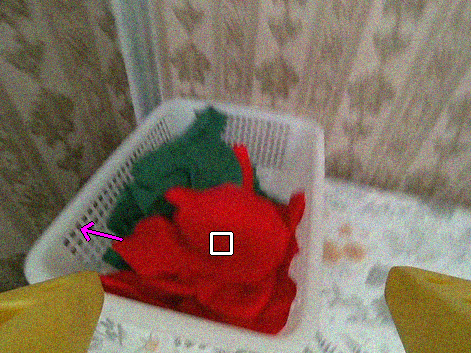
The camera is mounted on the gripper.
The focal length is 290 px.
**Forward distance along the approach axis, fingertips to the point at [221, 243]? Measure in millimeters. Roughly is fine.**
About 155 mm.

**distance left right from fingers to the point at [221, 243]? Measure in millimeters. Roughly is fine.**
Left by 18 mm.

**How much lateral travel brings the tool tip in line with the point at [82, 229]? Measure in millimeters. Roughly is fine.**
Left by 171 mm.

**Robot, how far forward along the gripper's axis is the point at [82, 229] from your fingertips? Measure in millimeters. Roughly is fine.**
About 182 mm.

